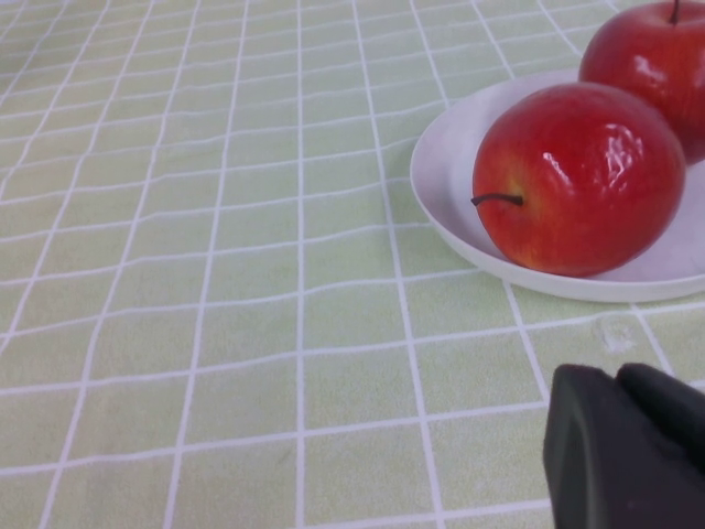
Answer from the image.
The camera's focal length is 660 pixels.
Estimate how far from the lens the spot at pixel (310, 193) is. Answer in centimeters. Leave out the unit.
38.5

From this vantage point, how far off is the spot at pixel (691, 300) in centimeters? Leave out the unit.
28.3

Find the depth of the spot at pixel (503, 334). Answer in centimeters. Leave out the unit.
28.4

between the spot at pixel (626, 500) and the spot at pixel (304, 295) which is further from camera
spot at pixel (304, 295)

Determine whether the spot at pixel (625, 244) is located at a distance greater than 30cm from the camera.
No.

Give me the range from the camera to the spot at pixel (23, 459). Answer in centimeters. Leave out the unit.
27.2

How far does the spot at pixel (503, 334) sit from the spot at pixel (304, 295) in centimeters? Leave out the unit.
9.6

